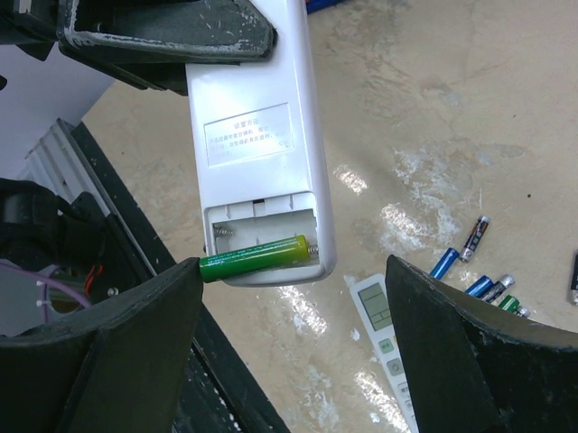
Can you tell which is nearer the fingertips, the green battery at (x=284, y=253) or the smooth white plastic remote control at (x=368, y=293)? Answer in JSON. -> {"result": "green battery"}
